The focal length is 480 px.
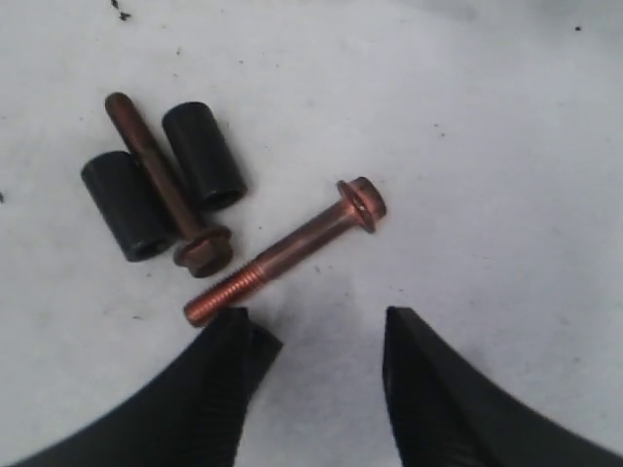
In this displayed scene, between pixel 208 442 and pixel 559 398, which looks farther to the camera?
pixel 559 398

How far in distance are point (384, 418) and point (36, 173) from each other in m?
0.14

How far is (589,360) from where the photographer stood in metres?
0.16

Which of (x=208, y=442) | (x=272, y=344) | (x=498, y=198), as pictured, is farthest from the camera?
(x=498, y=198)

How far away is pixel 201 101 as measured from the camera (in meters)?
0.18

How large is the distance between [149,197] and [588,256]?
0.15 m

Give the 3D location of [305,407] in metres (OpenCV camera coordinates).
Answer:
(-0.002, 0.063, 0.157)

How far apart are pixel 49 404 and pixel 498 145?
0.570 feet

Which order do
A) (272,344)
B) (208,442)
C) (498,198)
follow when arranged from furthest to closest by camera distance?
(498,198), (272,344), (208,442)

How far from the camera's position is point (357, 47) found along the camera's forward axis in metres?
0.18

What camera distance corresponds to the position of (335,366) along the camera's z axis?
0.515 ft

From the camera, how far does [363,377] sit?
15.6 cm

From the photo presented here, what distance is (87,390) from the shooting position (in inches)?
6.09

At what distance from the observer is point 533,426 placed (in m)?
0.07

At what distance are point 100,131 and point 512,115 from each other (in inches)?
5.87

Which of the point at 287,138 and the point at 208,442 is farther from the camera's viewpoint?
the point at 287,138

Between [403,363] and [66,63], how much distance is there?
6.35 inches

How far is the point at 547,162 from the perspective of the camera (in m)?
0.17

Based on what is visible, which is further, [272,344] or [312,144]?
[312,144]

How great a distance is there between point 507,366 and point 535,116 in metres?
0.09

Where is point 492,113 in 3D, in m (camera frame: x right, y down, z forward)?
(0.066, -0.036, 0.177)

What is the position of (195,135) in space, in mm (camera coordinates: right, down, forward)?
(-38, -25, 157)

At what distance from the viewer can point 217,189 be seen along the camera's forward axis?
15.3cm
